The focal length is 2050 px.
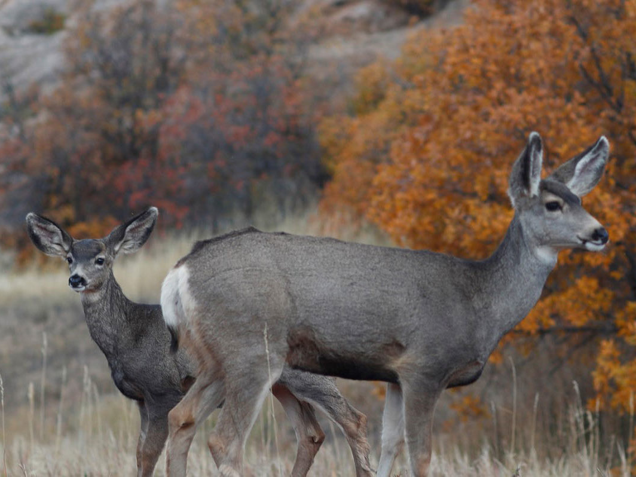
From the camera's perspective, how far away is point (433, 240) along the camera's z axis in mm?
24033

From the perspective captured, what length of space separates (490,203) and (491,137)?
1.12m

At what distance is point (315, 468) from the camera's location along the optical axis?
1494 centimetres

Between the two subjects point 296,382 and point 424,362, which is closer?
point 424,362

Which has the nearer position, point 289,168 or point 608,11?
point 608,11

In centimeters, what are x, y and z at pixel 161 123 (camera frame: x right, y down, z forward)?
(-384, -282, 5031)

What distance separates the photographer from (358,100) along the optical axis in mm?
48126

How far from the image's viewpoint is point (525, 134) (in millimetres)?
22160

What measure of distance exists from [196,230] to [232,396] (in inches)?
1373

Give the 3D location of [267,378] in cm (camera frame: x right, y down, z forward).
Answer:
(-24, 67, 979)

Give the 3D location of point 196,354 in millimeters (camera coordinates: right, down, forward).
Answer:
(-599, 575, 10155)

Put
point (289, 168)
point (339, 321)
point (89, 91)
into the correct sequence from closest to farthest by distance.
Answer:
point (339, 321) → point (289, 168) → point (89, 91)

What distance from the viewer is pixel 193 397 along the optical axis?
34.2 feet

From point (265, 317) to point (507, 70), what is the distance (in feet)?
47.7

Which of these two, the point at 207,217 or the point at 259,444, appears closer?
the point at 259,444

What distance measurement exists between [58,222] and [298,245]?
40.2 meters

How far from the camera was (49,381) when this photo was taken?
3456 centimetres

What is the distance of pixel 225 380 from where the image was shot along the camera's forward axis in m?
9.92

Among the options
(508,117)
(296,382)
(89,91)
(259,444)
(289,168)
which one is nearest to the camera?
(296,382)

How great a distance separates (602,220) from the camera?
20270mm

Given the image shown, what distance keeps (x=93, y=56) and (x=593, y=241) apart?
142 ft

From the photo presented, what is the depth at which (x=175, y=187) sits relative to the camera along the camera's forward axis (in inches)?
1842

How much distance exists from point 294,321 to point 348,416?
2.28m
